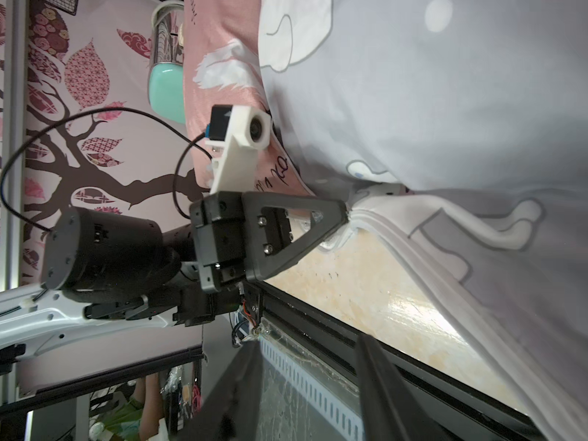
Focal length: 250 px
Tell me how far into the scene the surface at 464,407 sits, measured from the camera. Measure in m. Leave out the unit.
0.206
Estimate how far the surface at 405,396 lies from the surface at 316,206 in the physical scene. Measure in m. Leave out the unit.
0.135
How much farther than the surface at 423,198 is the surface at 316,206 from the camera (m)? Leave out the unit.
0.048
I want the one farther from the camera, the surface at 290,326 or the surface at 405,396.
surface at 290,326
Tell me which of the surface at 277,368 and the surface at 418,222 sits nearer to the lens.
surface at 418,222
